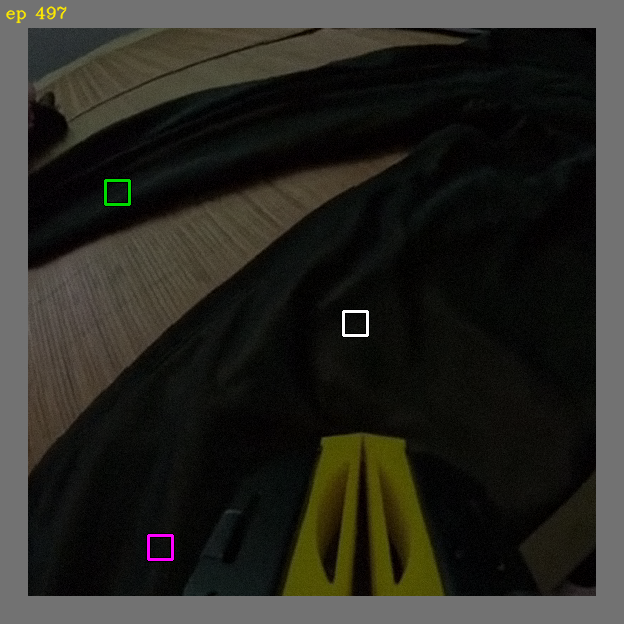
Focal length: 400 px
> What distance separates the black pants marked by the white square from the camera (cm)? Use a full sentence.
The distance from the camera to the black pants marked by the white square is 21.2 cm.
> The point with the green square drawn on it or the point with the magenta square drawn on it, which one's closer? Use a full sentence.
Measured from the camera, the closer of the point with the magenta square drawn on it and the point with the green square drawn on it is the point with the magenta square drawn on it.
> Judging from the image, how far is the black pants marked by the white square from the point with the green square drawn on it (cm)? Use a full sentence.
The point with the green square drawn on it lies at a distance from the black pants marked by the white square of about 28.1 cm.
